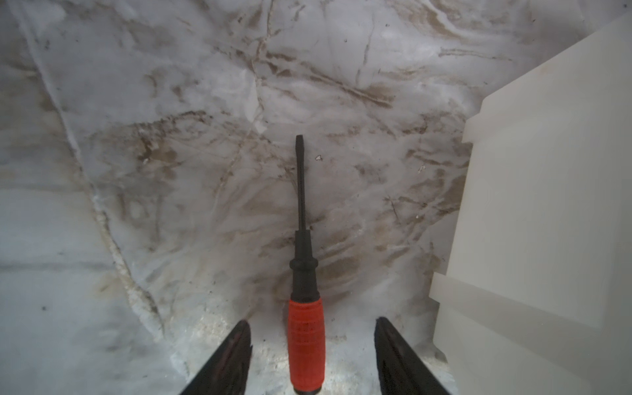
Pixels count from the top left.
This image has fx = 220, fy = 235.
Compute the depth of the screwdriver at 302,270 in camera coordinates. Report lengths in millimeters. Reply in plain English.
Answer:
The screwdriver at 302,270 sits 116 millimeters from the camera.
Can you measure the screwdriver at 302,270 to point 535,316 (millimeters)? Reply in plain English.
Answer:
Going straight from the screwdriver at 302,270 to point 535,316 covers 95 millimeters.
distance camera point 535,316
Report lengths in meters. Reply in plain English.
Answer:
Relative to the camera, point 535,316 sits at a depth of 0.082 meters.
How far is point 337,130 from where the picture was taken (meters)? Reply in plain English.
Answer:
Point 337,130 appears at a camera distance of 0.129 meters.
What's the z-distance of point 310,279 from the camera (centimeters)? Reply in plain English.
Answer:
Measured from the camera, point 310,279 is 11.6 centimeters away.
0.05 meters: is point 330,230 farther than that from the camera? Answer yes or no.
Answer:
yes
